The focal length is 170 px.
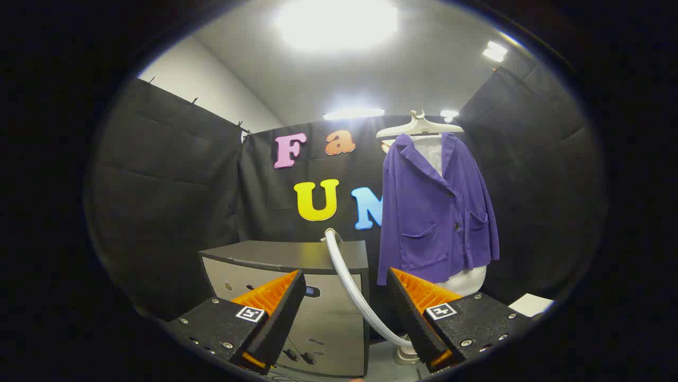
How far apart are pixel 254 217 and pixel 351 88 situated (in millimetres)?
2362

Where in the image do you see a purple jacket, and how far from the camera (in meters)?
(437,209), 0.503 meters

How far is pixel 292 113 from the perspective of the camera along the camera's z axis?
2.603 metres

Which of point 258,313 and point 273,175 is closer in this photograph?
point 258,313

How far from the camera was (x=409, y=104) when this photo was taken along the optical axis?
8.059 ft

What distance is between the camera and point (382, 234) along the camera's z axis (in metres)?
0.570

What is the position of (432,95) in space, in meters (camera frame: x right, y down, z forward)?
(1.461, -1.946, 2.111)

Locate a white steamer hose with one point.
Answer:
(352, 286)

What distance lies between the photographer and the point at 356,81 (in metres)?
1.900

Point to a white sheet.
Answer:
(531, 304)

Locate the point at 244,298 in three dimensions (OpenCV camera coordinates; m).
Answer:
(-0.063, 0.073, 0.078)

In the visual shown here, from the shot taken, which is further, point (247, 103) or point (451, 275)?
point (247, 103)

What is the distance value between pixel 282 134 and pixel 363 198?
84.4 centimetres

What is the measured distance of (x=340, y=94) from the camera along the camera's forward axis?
220.1cm

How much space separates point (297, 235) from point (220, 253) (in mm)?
686

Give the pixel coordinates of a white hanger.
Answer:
[419,126]

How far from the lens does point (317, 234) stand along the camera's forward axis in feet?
3.562

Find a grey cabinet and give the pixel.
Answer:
[288,257]

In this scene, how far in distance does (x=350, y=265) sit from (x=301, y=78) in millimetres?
2484

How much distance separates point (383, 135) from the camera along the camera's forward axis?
62.2 cm

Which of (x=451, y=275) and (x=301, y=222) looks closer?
(x=451, y=275)

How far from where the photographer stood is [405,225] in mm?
518
